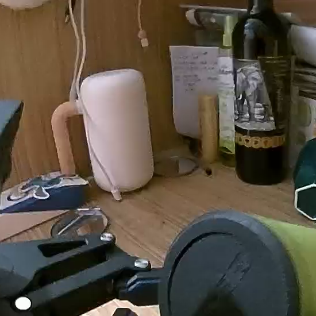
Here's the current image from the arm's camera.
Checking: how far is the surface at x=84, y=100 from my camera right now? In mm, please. Around 431mm.
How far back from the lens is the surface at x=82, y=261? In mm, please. Estimated at 171mm.
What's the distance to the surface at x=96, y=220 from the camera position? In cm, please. It's about 41cm away.
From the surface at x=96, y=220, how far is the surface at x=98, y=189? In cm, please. Around 9cm, point to point.
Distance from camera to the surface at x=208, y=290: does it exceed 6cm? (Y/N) Y
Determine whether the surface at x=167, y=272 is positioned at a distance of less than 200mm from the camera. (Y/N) Y
